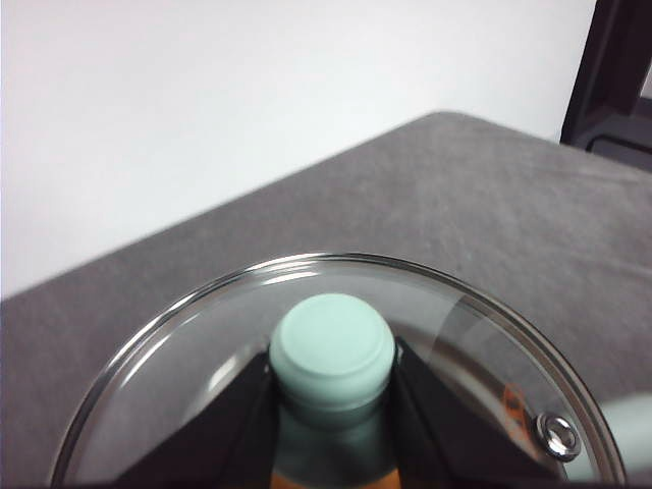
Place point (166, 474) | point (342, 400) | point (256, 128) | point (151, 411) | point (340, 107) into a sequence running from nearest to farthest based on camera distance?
point (166, 474)
point (342, 400)
point (151, 411)
point (256, 128)
point (340, 107)

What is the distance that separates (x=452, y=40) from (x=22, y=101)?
646 mm

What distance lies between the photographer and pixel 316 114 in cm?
65.0

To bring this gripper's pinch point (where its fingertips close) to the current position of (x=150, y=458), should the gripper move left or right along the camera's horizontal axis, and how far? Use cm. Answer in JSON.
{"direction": "left", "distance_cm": 3.0}

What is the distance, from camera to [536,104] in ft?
3.690

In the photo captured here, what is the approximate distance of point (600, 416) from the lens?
0.138 metres

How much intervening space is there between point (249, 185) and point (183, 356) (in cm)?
47.9

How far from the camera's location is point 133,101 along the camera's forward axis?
0.471m

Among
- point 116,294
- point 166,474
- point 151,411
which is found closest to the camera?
point 166,474

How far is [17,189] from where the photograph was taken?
0.434m

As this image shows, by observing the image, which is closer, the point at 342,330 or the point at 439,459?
the point at 439,459

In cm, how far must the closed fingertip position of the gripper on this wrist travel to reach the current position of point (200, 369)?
6.2

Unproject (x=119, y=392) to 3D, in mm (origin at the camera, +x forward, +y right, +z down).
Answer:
(150, -69, 48)

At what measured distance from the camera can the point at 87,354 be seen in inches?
16.03

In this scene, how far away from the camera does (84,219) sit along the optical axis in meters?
0.489

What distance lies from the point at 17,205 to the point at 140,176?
11.8 centimetres

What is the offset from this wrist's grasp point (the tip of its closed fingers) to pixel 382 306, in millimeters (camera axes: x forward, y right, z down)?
(56, 18, -6)

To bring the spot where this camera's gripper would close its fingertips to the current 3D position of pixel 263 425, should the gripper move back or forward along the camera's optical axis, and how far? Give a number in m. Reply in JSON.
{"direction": "back", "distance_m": 0.031}

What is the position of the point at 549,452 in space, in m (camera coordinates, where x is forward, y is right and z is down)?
(0.137, 0.063, 0.061)

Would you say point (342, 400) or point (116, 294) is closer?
point (342, 400)

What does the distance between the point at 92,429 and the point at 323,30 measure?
56.4 centimetres

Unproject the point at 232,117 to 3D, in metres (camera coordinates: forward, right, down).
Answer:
(0.559, -0.122, -0.153)

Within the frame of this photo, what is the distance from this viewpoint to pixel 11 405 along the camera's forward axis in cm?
36.6

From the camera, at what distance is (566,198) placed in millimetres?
609

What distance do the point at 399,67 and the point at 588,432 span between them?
2.225 ft

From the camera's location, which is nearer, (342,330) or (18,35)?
(342,330)

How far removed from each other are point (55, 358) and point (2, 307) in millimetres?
106
